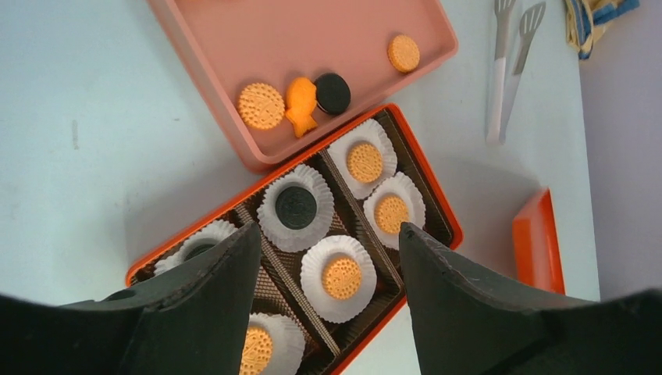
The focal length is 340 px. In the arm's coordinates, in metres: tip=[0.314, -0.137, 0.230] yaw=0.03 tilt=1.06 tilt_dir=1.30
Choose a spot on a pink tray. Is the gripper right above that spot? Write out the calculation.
Pink tray: pixel (247, 42)
Spot straight below the gripper: (230, 226)
Gap right in the image ≈ 0.008 m
Gap up in the image ≈ 0.193 m
Image right, in the arm's axes = (cos(yaw), sin(yaw)) = (cos(0.03), sin(0.03)) = (1.000, 0.030)
Image up, in the arm's axes = (-sin(yaw), cos(yaw)) = (-0.030, 1.000)
Move = gap right × image right + gap up × image up = 0.008 × (1.000, 0.030) + 0.193 × (-0.030, 1.000) = (0.002, 0.193) m
Goal = tip + move = (0.314, -0.137) + (0.002, 0.193) = (0.316, 0.056) m
Distance to move = √(0.002² + 0.193²) = 0.193 m
Lined up (within 0.02 m)? 0.193 ≥ 0.02, so no
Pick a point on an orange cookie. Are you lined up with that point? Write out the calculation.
Orange cookie: pixel (261, 107)
Spot straight below the gripper: (230, 226)
Gap right in the image ≈ 0.021 m
Gap up in the image ≈ 0.120 m
Image right, in the arm's axes = (cos(yaw), sin(yaw)) = (cos(0.03), sin(0.03)) = (1.000, 0.030)
Image up, in the arm's axes = (-sin(yaw), cos(yaw)) = (-0.030, 1.000)
Move = gap right × image right + gap up × image up = 0.021 × (1.000, 0.030) + 0.120 × (-0.030, 1.000) = (0.017, 0.121) m
Goal = tip + move = (0.314, -0.137) + (0.017, 0.121) = (0.331, -0.016) m
Distance to move = √(0.017² + 0.121²) = 0.122 m
Lined up (within 0.02 m)? 0.122 ≥ 0.02, so no
